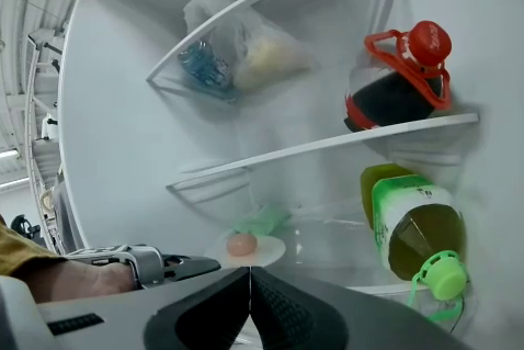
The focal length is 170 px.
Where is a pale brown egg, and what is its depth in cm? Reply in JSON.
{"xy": [241, 241], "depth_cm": 29.6}
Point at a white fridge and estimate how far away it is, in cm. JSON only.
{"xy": [118, 122], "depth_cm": 20.3}
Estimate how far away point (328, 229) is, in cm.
39.8
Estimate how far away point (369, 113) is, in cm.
15.0
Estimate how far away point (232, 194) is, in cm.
44.3
